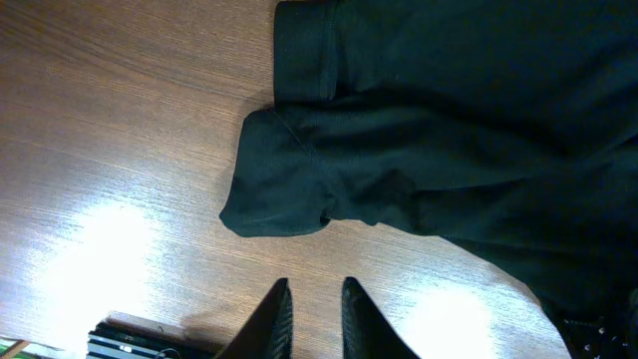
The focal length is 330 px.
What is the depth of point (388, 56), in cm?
31.9
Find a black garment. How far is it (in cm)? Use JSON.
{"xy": [449, 129], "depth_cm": 31.6}
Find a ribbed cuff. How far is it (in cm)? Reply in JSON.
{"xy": [304, 33], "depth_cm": 31.2}
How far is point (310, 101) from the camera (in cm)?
32.4
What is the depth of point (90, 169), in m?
0.370
